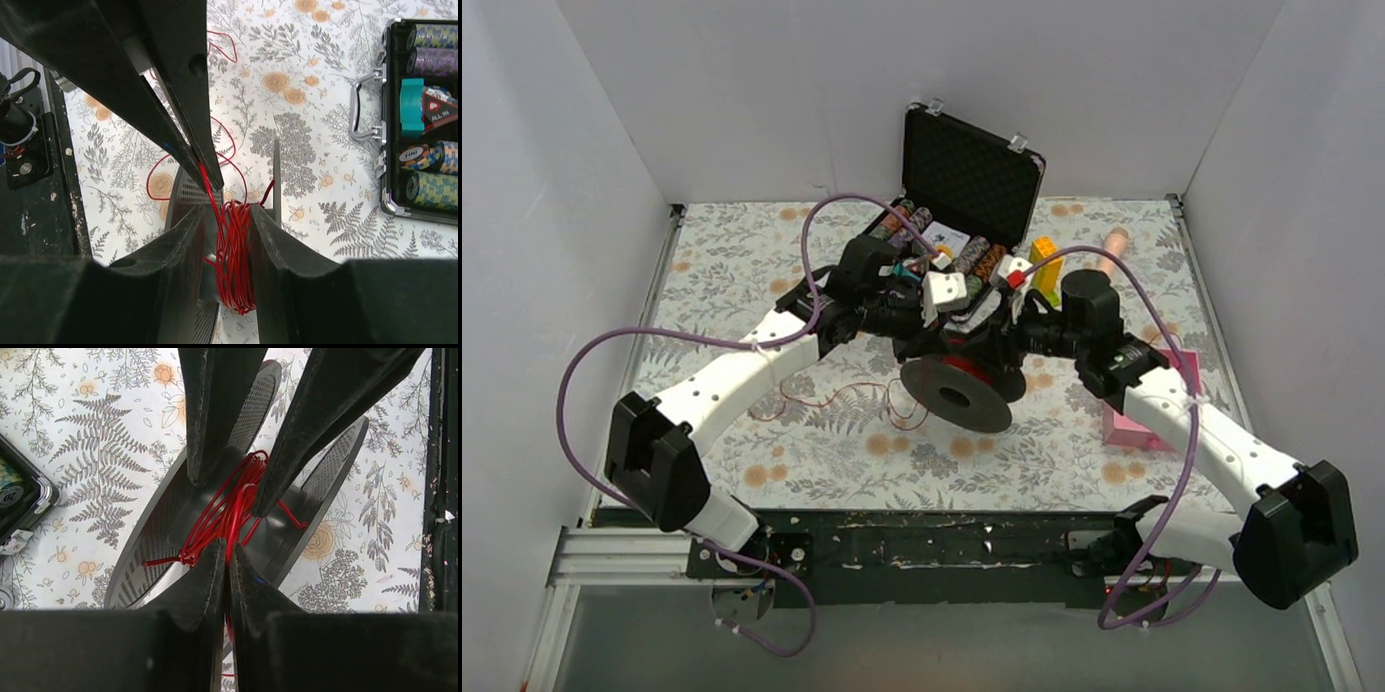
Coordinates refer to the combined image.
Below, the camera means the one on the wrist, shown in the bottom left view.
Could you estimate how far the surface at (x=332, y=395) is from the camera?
about 88 millimeters
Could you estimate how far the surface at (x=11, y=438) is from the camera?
about 357 millimeters
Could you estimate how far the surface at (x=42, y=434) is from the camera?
about 358 millimeters
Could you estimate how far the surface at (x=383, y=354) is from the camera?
about 76 millimeters
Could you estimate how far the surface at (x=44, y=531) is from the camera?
about 347 millimeters
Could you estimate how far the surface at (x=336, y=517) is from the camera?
about 352 millimeters
